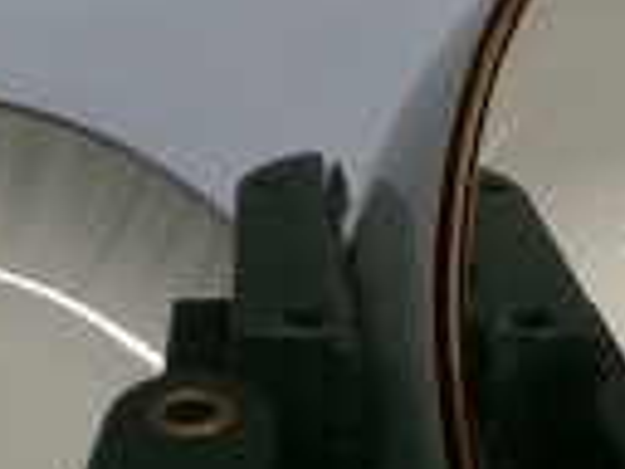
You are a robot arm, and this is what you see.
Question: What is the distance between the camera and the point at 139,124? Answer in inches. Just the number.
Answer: 9.8

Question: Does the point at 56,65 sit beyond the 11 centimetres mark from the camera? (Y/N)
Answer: Y

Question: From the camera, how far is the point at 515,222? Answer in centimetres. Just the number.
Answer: 8.9

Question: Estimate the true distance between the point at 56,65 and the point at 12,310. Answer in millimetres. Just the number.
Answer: 68

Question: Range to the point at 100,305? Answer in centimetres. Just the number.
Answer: 21.6

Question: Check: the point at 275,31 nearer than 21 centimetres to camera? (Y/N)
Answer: N

